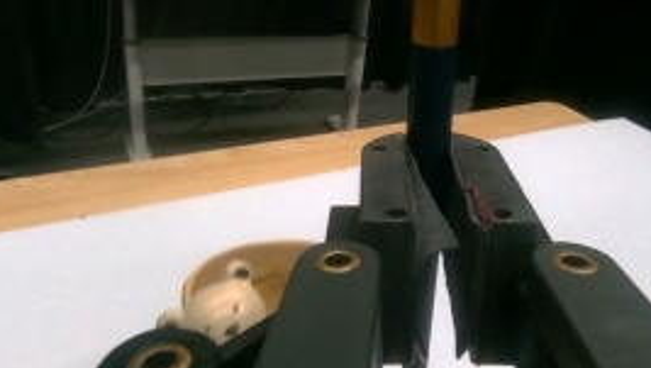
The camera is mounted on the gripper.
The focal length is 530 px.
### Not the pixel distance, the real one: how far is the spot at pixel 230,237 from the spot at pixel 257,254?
12.7 cm

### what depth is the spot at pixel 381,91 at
244.5 cm

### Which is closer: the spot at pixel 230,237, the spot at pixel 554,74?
The spot at pixel 230,237

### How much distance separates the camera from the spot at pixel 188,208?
39.0 cm

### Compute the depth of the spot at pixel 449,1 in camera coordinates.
8.9 cm

